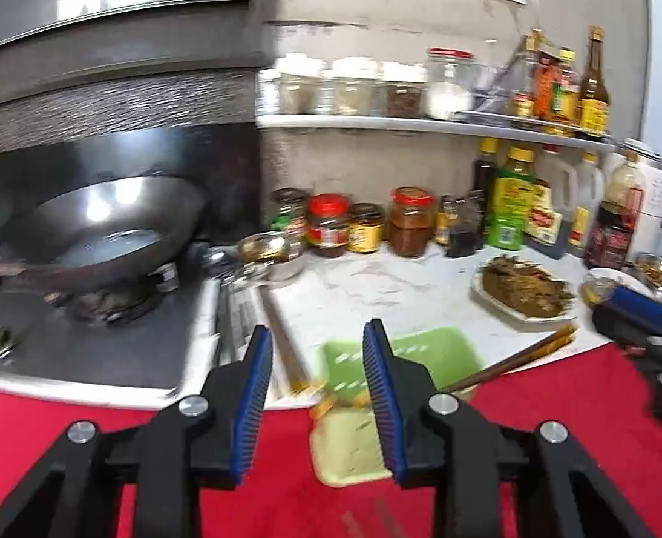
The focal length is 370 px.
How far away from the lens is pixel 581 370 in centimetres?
46.7

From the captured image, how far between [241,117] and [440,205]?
45.4cm

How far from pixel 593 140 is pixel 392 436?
888 mm

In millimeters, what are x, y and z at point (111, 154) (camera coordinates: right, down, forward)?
(-446, -228, 637)

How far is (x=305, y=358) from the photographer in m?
0.506

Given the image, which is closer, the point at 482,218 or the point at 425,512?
the point at 425,512

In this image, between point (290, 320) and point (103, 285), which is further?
point (290, 320)

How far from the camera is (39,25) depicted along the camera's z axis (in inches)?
16.62

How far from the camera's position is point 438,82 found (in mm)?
593

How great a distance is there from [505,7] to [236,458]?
0.898 metres

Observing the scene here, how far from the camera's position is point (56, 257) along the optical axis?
20.73 inches

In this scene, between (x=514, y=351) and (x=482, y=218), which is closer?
(x=514, y=351)

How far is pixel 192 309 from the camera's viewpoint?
569 millimetres

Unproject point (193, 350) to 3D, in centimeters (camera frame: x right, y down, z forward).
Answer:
(-19.4, 11.8, 50.0)

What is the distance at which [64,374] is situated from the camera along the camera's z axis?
1.329 ft

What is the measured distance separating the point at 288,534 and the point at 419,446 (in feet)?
1.010

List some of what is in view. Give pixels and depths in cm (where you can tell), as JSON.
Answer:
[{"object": "food plate", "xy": [523, 289], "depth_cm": 61.3}, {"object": "red cloth", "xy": [24, 446], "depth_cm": 29.7}, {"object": "wok", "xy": [111, 238], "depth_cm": 60.5}, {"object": "green slotted tray", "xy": [414, 353]}]

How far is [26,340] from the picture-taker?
44.0cm
